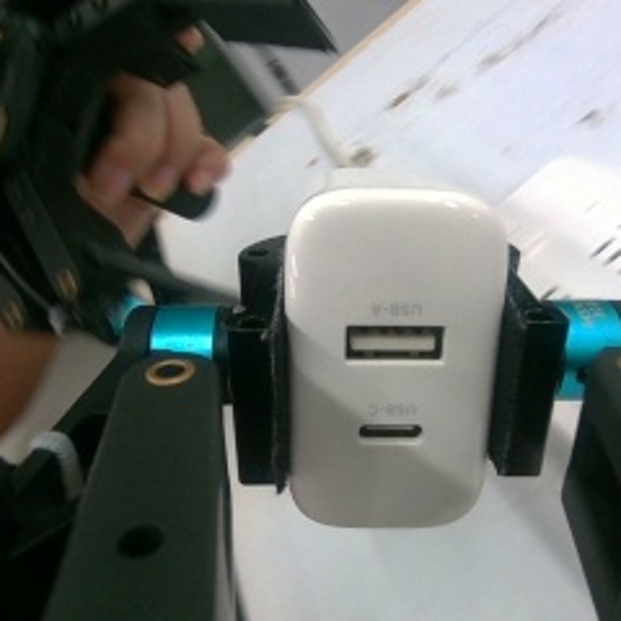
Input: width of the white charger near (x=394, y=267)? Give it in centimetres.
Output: Approximately 3.4 centimetres.
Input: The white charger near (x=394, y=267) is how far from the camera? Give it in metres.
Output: Approximately 0.088 metres.
